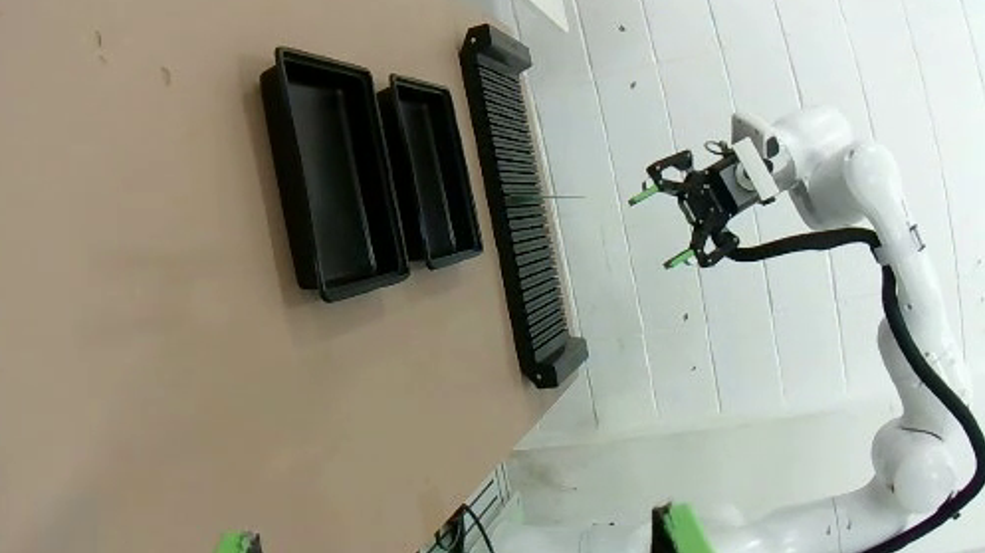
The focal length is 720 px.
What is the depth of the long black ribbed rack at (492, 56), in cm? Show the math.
Actual span ≈ 46.9 cm
Edge pixels: (488, 26), (558, 384)
Apparent span = √((558 - 488)² + (384 - 26)²) = 365 px
Distance = focal length · actual span / apparent span = 720 · 46.9 / 365 = 92.5 cm
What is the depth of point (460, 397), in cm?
74.1
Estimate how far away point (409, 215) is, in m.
0.662
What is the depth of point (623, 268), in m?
2.073
